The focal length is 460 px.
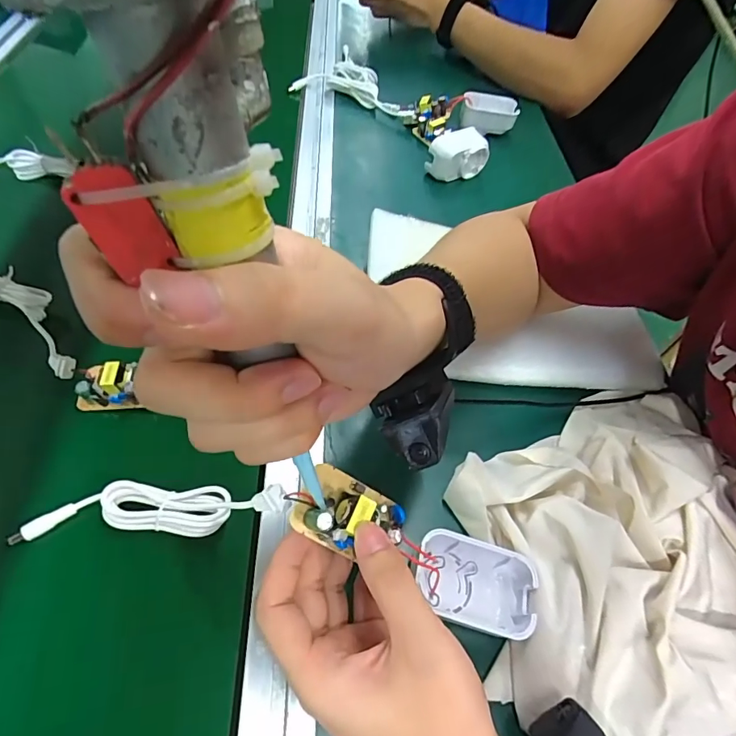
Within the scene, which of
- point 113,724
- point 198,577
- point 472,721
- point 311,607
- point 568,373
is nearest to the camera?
point 472,721

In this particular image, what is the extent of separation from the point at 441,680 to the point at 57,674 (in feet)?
0.742

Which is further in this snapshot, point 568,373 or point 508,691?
point 568,373

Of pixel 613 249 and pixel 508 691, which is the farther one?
pixel 613 249

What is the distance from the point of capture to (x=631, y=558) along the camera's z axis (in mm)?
274

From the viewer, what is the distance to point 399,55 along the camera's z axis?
0.777 meters

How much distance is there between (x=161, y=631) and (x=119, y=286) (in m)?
0.268

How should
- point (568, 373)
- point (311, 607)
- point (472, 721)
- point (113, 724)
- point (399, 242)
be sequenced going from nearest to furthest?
point (472, 721), point (311, 607), point (113, 724), point (568, 373), point (399, 242)

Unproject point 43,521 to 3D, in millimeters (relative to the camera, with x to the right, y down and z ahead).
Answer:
(-203, 96, 287)

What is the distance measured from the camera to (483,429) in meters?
0.373

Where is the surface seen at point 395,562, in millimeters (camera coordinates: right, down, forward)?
(13, 92, 218)

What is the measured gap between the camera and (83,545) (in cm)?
29.8

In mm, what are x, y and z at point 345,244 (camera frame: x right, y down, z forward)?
(-22, -125, 465)

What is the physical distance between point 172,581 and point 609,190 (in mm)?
388

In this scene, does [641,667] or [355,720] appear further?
[641,667]

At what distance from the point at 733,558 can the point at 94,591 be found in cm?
39.7

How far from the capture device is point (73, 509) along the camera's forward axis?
0.964ft

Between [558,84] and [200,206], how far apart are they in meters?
0.736

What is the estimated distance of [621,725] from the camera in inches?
9.15

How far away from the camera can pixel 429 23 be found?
769 mm

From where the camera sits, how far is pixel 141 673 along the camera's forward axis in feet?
0.914

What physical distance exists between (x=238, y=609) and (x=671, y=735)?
25.5cm

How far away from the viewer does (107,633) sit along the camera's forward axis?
0.284 metres
